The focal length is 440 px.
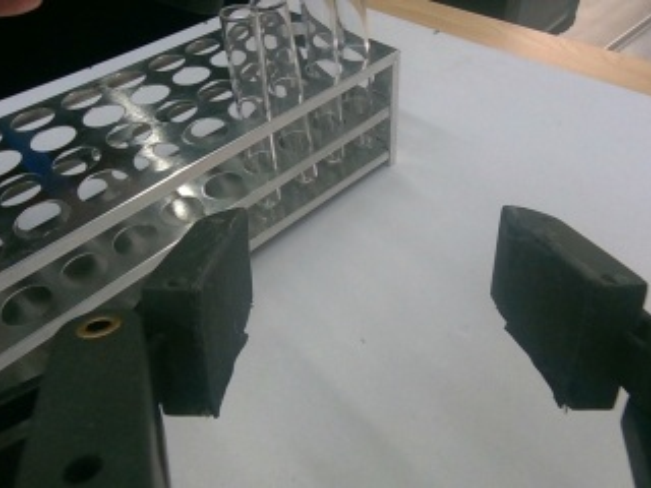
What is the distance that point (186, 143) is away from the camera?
7.26 inches

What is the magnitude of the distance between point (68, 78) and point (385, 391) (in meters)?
0.38

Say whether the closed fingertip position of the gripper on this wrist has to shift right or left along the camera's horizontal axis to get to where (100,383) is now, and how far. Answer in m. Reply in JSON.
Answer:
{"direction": "left", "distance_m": 0.042}

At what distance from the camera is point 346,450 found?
168mm

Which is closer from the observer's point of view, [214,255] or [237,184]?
[214,255]

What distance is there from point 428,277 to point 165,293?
16.7cm

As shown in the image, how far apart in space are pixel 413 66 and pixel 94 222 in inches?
11.52

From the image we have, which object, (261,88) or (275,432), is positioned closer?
(275,432)

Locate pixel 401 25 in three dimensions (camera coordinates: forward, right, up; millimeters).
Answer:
(418, 73, 209)

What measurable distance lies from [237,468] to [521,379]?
11.9 cm

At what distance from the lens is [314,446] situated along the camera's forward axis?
17.0cm

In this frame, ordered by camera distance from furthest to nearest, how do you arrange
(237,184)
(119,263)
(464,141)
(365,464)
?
(464,141) → (237,184) → (119,263) → (365,464)

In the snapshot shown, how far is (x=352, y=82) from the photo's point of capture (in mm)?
217

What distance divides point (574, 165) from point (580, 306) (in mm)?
229

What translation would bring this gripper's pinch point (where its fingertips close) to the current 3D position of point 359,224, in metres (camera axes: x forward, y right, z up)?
(0.135, 0.006, 0.017)

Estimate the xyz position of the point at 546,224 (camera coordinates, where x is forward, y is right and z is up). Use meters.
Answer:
(0.090, 0.046, 0.004)

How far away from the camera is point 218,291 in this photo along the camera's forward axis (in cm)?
8.1

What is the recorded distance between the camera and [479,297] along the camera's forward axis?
20.8 cm

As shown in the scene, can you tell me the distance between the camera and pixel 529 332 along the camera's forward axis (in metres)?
0.09

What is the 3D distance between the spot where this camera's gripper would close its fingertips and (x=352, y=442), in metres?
0.09

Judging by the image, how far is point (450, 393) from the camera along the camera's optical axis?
0.18 metres

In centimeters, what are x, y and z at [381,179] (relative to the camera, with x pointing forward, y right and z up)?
(27.1, 3.5, 3.9)

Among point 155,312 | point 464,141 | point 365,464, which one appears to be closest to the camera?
point 155,312

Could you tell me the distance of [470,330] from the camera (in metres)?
0.20

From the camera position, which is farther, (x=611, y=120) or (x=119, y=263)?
(x=611, y=120)

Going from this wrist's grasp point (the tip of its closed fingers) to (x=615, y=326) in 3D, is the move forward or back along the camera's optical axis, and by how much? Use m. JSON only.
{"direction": "back", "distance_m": 0.041}

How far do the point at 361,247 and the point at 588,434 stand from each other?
0.13 m
